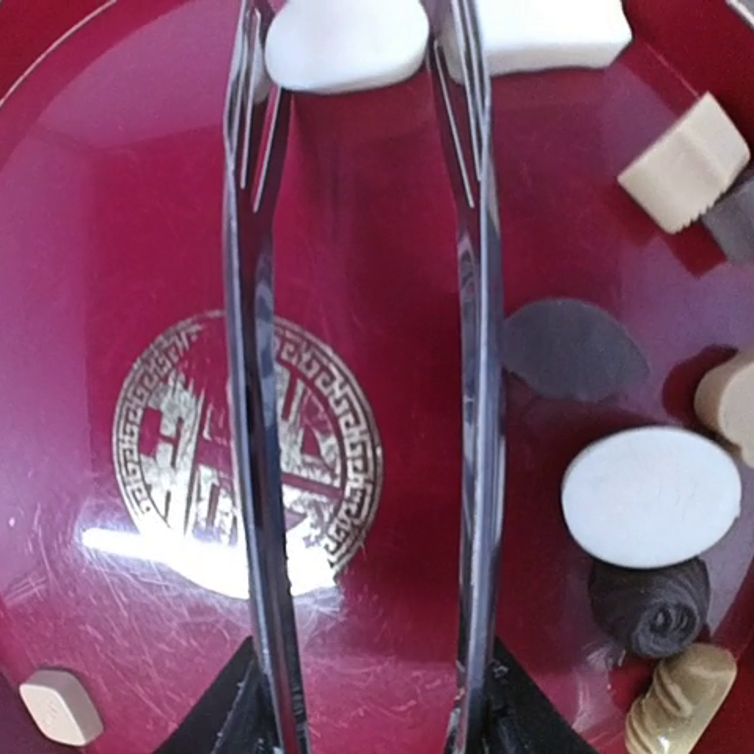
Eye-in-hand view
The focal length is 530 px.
- If this image were projected onto a thin translucent screen, which side of the dark brown chocolate at 654,611 would the white chocolate at 329,46 seem to be on, left or right, to someone standing beside the projector?
- left
- Of the white chocolate at 329,46 or the dark brown chocolate at 654,611, which one would someone be wrong to call the one on the right in this photo?
- the white chocolate
- Which border of the image, right or left, is nearer to the red plate at 38,365?
- left
